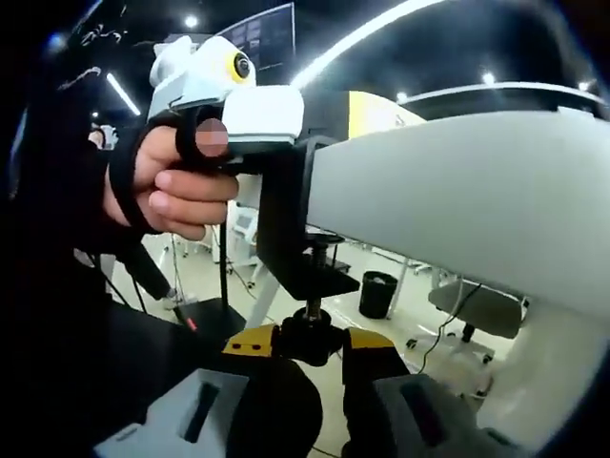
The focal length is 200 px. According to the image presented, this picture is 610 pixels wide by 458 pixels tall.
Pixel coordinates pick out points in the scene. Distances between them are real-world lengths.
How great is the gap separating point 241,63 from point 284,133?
10.0cm

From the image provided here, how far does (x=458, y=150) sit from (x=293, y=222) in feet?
0.171

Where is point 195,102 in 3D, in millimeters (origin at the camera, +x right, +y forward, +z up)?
(-58, 71, 62)

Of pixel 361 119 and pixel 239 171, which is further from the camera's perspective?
pixel 239 171

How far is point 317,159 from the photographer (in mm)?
58

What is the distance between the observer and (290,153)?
0.232 feet

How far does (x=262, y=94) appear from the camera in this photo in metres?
0.067

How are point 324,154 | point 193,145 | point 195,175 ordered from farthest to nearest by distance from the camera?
point 195,175, point 193,145, point 324,154

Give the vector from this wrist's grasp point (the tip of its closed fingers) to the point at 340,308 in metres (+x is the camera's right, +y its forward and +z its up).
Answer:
(0.198, 1.341, -0.558)

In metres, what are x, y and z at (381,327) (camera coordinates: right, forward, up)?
(0.466, 1.209, -0.674)

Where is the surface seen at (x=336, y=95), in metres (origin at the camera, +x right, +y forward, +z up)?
(0.010, 0.070, 0.056)

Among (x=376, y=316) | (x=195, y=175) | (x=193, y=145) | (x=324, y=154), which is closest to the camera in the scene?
(x=324, y=154)

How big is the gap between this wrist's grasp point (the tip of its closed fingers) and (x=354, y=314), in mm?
1421

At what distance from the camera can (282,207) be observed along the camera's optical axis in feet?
0.240

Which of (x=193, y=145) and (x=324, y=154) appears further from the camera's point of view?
(x=193, y=145)

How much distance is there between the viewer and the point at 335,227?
0.161 ft

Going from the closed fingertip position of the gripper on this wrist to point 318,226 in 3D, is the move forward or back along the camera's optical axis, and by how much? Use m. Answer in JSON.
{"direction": "back", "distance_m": 0.071}

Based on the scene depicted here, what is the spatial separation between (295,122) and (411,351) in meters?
1.281

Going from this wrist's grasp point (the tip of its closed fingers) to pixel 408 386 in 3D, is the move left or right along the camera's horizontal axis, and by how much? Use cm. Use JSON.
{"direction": "right", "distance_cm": 2.1}

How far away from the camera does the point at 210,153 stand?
3.23 inches

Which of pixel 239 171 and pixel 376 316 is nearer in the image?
pixel 239 171

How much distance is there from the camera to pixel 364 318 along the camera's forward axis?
4.421ft

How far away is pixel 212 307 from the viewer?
1042 millimetres

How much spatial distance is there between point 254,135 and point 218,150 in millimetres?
24

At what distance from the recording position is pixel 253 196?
0.120m

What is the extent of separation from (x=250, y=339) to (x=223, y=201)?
8.9 centimetres
